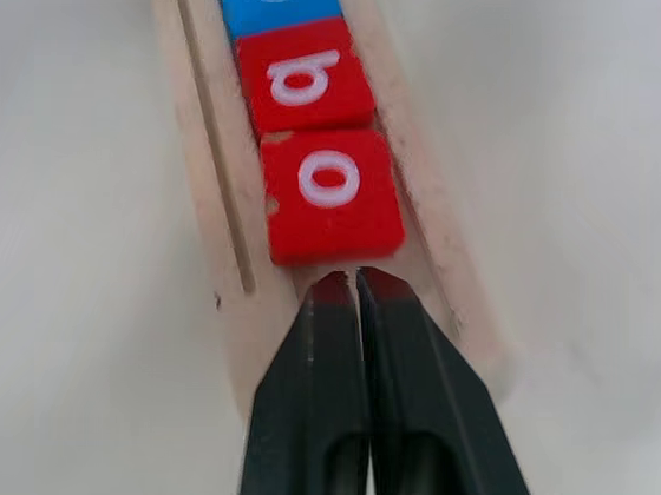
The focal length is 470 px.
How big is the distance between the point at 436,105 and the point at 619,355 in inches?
3.03

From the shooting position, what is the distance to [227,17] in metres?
0.132

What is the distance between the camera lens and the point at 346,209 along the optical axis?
10.6 cm

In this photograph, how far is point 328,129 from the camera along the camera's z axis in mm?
117

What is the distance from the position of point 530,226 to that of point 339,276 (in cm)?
5.3

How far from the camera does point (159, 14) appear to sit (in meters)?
0.136

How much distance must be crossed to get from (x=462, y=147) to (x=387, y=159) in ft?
0.079

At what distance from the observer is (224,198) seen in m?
0.114

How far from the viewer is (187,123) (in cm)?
12.2

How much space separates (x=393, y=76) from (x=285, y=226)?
0.055 metres

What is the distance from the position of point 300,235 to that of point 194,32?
7.4 centimetres

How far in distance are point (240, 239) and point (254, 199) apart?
11mm

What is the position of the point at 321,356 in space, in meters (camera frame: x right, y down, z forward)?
(-0.001, 0.015, 0.066)

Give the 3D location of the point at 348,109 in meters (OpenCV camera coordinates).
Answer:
(0.005, -0.035, 0.117)

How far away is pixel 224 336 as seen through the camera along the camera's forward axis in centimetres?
10.3

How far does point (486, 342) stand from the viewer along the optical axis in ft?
0.349

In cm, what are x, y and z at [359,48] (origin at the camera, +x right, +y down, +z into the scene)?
(0.8, -5.5, 12.9)

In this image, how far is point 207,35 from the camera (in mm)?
132
